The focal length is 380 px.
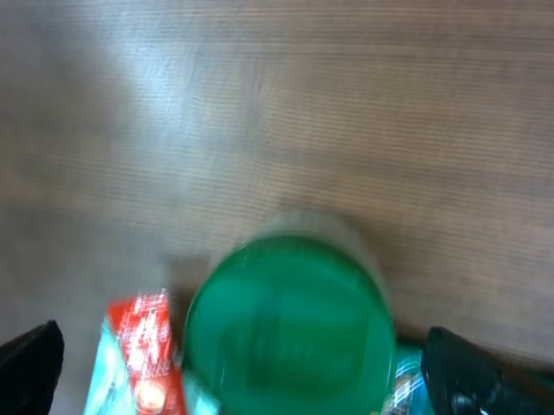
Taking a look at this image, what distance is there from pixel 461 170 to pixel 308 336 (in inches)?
4.49

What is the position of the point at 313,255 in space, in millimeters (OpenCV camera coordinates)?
(10, 14, 113)

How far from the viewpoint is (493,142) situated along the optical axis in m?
0.176

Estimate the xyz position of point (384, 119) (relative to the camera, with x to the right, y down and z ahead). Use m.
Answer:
(0.050, -0.042, 0.182)

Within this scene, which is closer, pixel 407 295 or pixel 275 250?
pixel 275 250

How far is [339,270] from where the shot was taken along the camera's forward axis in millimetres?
111

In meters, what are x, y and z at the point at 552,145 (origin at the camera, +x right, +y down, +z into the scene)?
(0.119, -0.027, 0.173)

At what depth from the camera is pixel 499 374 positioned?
2.86 inches

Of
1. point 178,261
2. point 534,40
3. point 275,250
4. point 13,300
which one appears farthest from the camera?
point 13,300

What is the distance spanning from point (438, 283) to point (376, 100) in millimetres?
93

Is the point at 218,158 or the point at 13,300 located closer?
the point at 218,158

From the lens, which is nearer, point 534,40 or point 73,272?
point 534,40

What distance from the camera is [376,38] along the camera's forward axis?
17.7 centimetres

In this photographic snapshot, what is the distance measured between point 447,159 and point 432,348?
4.34 inches

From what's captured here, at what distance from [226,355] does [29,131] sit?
0.190 m

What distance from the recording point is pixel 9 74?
0.694ft

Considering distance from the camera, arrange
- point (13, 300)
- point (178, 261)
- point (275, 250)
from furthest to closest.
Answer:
1. point (13, 300)
2. point (178, 261)
3. point (275, 250)

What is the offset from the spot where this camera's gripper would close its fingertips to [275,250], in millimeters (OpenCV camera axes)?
(8, -21, 19)

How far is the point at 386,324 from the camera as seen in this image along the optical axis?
11.0 centimetres

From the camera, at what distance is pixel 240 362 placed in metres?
0.120

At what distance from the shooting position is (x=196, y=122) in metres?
0.197

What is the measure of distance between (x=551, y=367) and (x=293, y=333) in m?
0.146

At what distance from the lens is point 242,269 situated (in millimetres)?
115

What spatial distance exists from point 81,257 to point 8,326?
8.3 cm

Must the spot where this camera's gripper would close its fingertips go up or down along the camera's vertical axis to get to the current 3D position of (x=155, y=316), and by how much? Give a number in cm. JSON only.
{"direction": "down", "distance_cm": 2.1}

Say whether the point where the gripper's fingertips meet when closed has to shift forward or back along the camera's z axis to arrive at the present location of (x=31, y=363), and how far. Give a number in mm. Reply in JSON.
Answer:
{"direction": "back", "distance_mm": 18}

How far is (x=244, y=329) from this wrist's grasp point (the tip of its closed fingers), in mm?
24
